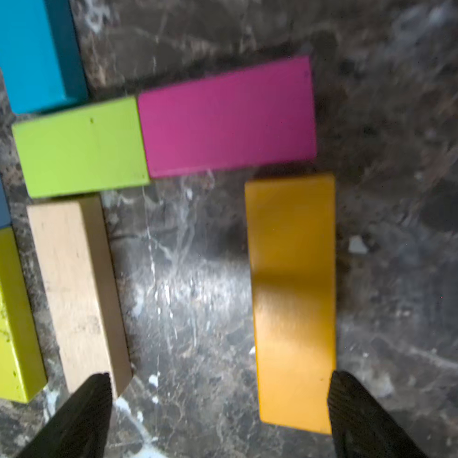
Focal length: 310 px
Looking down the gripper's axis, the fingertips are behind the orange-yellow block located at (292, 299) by 22 millimetres.
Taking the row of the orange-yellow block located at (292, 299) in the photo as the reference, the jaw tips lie below it.
